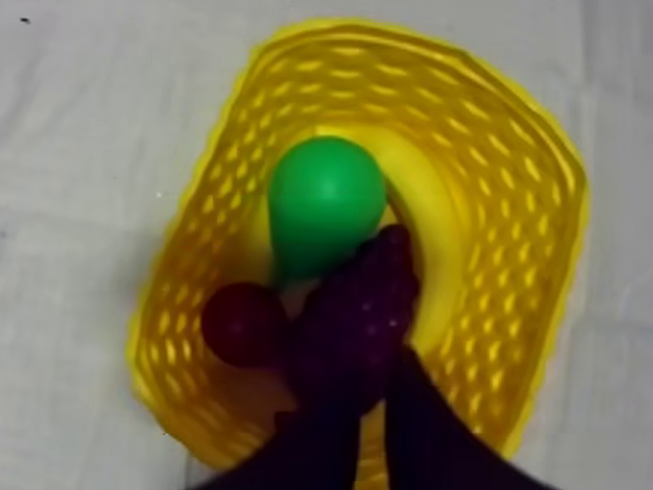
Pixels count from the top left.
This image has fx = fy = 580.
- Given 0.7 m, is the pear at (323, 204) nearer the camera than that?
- Yes.
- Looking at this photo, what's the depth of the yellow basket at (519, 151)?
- 0.295 m.
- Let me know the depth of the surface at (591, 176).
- 0.377 m.
